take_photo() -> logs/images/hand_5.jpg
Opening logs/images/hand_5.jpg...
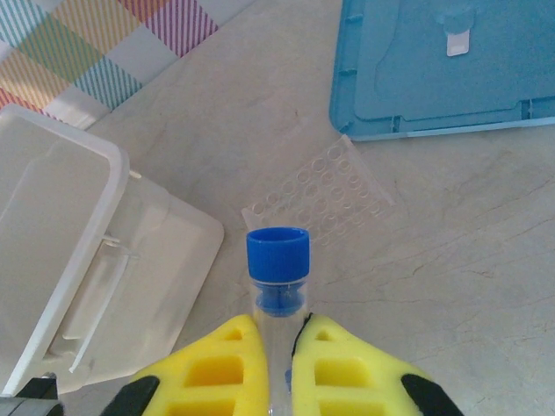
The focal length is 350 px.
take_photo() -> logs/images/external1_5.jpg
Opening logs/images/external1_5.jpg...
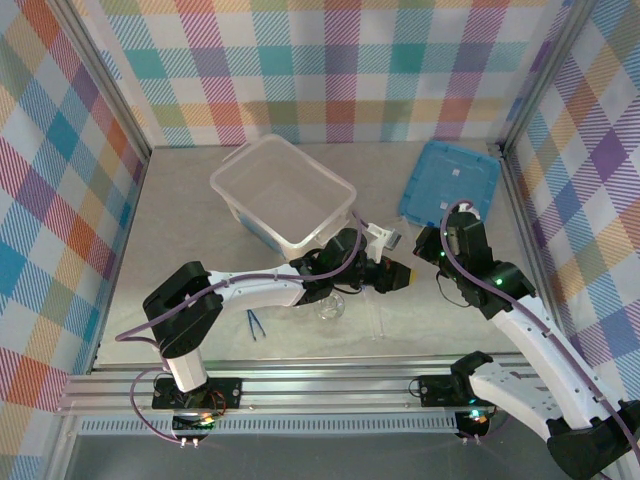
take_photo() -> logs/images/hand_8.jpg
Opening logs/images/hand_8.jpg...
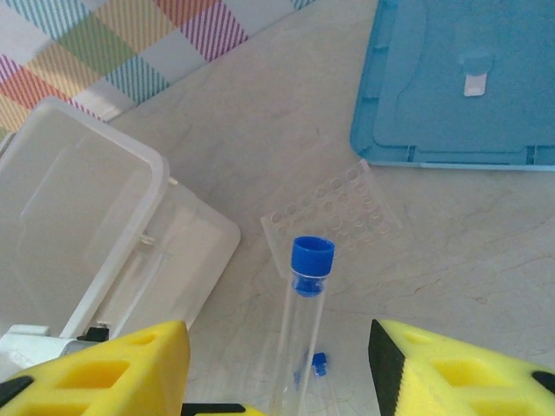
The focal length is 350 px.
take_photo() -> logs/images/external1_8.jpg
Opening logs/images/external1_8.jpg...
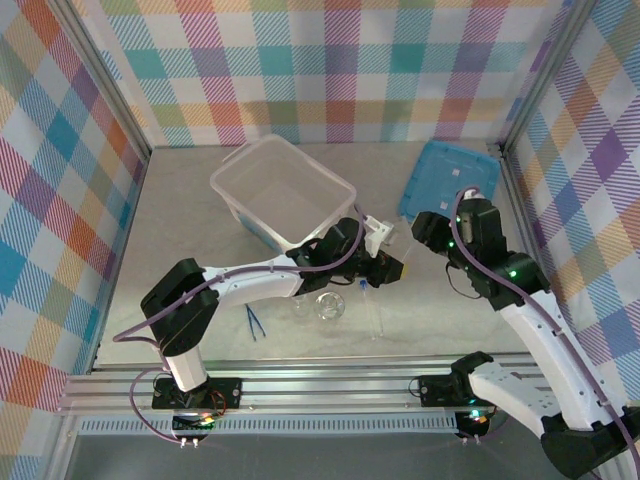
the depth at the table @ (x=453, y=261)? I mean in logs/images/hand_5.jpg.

~28.3 cm

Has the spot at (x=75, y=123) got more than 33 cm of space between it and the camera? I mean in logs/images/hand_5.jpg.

yes

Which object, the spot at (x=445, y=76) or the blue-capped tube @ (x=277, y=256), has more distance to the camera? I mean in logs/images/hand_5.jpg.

the spot at (x=445, y=76)

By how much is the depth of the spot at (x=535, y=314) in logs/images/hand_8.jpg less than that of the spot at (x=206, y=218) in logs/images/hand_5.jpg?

10.1 cm

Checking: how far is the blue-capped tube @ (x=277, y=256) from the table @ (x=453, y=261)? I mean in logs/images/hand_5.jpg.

~25.3 cm

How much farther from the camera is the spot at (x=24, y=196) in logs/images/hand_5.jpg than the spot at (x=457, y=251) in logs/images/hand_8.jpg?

15.4 cm

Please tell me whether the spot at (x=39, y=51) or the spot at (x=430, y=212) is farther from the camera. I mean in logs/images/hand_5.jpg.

the spot at (x=39, y=51)

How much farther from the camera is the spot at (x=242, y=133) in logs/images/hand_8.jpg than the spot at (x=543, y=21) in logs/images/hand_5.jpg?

20.5 cm

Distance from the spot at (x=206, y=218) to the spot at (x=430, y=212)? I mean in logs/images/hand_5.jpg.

~22.5 cm

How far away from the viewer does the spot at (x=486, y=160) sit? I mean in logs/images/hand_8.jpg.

~33.1 cm

